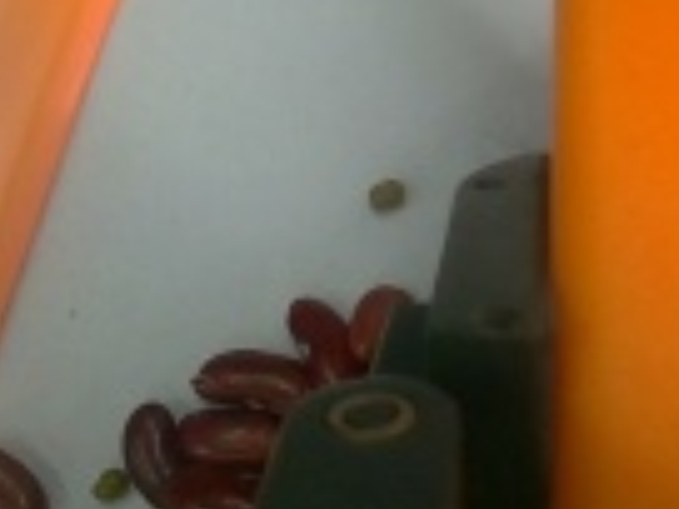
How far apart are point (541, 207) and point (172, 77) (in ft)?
0.26

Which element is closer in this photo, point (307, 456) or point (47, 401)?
point (307, 456)

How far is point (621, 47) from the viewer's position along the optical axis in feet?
0.29

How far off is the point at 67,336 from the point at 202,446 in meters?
0.03

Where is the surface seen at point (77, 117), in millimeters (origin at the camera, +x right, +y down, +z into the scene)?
(-36, -20, 162)

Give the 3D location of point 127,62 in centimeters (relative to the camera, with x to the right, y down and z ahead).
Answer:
(-2.9, -2.8, 16.3)

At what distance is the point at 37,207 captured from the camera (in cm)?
15.9

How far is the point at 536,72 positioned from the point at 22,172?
2.81 inches

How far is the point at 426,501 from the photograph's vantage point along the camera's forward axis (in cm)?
6.5

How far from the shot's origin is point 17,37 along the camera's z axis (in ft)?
0.52

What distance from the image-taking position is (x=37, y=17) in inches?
6.24

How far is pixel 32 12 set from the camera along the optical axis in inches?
6.23

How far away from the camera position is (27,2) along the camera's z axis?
15.8cm

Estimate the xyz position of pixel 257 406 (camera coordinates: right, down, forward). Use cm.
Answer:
(-1.0, 1.9, 14.7)

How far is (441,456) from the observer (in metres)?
0.07

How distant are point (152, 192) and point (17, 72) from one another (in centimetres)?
2.4

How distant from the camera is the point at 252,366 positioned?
0.482ft

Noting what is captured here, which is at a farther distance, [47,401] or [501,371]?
[47,401]

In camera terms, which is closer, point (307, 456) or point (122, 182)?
point (307, 456)
